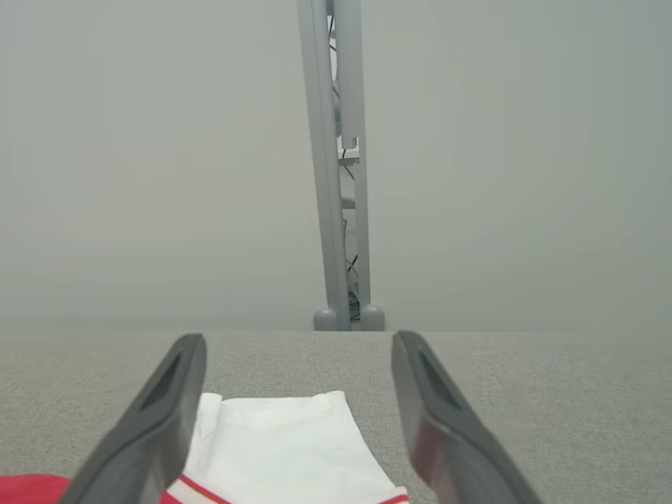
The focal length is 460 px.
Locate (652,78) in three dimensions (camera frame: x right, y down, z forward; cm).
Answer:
(36.2, -19.9, 56.1)

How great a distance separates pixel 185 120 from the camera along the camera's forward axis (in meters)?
0.615

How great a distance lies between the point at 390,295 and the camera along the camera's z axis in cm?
71.7

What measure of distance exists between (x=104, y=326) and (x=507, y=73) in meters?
0.719

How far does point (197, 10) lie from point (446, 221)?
42.3cm

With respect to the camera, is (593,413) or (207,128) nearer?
(593,413)

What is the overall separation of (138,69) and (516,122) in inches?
19.21

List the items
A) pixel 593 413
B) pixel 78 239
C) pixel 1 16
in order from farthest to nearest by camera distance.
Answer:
pixel 78 239 > pixel 1 16 > pixel 593 413

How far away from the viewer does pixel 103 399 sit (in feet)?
1.121

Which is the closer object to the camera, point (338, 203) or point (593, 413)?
point (593, 413)

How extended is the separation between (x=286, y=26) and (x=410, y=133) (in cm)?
20.4

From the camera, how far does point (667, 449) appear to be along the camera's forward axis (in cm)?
28.6

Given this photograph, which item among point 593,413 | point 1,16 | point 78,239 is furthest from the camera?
point 78,239

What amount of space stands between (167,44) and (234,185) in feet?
0.654

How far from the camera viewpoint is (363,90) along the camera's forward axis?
596 mm

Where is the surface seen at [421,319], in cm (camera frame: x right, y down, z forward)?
(12.9, 10.5, 72.7)

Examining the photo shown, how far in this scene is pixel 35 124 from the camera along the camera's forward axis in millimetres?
621

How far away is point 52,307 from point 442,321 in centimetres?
65.5

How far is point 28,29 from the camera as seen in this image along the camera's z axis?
57.0cm

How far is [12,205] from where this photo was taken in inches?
26.52

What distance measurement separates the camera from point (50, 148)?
2.083 feet

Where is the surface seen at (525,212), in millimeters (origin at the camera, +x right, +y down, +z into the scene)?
(251, -52, 642)

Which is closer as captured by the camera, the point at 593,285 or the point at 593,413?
the point at 593,413
